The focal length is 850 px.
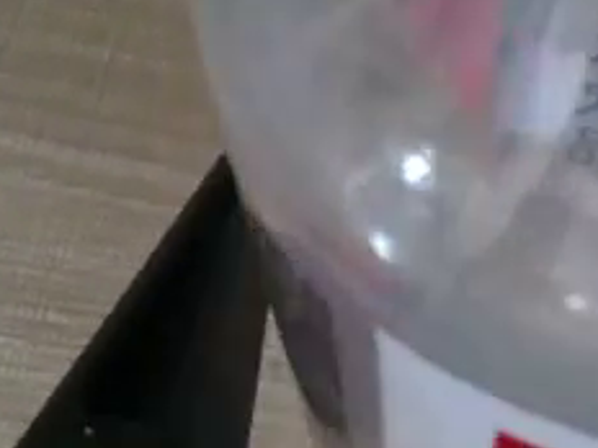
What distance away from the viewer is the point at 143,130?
0.689 ft

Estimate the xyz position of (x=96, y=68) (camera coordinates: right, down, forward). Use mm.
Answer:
(-48, -38, 216)

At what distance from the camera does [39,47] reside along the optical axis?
217mm

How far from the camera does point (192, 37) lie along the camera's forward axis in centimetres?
22.1

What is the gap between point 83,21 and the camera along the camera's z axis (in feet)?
0.72

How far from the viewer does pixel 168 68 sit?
21.7 centimetres

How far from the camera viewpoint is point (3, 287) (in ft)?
0.63

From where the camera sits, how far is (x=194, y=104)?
21.3 centimetres

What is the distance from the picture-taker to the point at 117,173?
0.673ft

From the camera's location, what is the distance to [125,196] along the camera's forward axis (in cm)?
20.3

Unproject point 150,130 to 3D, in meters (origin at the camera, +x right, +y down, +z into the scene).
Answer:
(-0.034, -0.023, 0.210)
